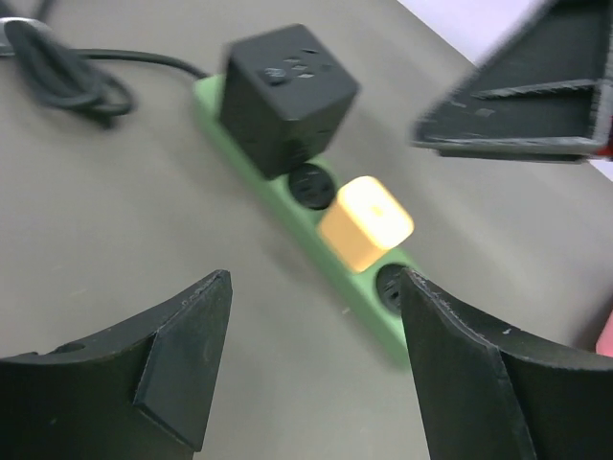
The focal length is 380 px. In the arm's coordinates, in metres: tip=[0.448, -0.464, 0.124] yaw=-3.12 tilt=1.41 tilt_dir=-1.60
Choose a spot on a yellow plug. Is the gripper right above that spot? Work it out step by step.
Yellow plug: pixel (366, 222)
Where the gripper would land: (268, 339)
Offset right in the image ≈ 0.039 m
Offset up in the image ≈ 0.051 m
Image right, in the arm's axes = (cos(yaw), sin(yaw)) = (cos(-3.12), sin(-3.12)) = (-1.000, -0.022)
Image up, in the arm's axes = (-sin(yaw), cos(yaw)) = (0.022, -1.000)
Move = offset right · image right + offset up · image up = 0.039 · (-1.000, -0.022) + 0.051 · (0.022, -1.000) = (-0.038, -0.052) m
Goal = tip + move = (0.448, -0.464) + (-0.038, -0.052) = (0.410, -0.516) m
Length of the move = √((-0.038)² + (-0.052)²) = 0.064 m
Lined up (within 0.02 m)? 0.064 ≥ 0.02, so no
